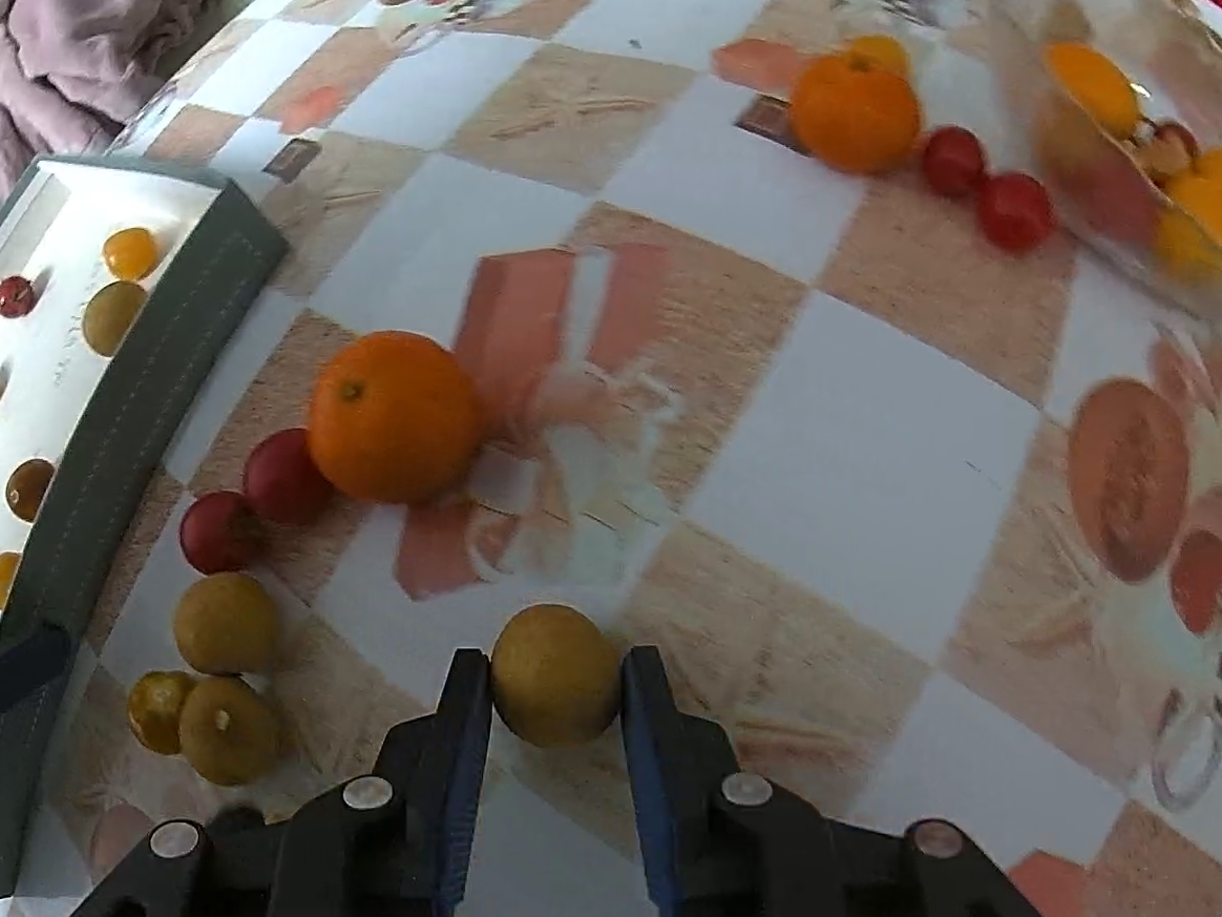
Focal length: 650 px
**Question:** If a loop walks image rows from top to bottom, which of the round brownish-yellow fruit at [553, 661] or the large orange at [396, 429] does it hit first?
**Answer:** The large orange.

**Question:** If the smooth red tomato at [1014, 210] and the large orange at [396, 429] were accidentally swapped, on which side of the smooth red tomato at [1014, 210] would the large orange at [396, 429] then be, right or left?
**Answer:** Right.

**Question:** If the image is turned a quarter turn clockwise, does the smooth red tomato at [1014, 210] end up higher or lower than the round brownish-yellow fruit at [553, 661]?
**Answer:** Lower.

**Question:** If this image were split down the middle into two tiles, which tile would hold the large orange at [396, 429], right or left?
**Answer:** Left.

